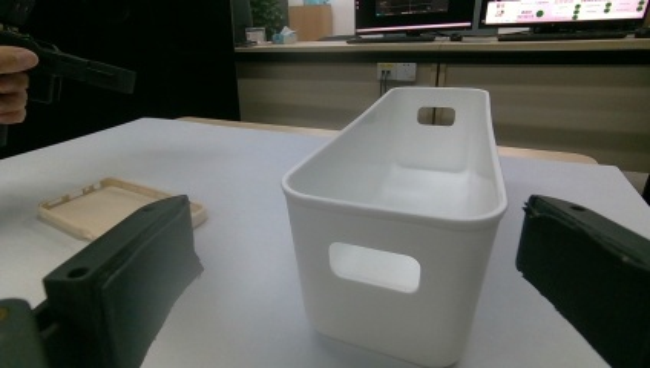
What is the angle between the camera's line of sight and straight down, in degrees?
63 degrees
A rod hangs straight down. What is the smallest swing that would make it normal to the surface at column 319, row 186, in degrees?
88 degrees
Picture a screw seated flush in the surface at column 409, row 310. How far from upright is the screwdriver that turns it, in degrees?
87 degrees
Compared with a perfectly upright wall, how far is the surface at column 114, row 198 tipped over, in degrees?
90 degrees
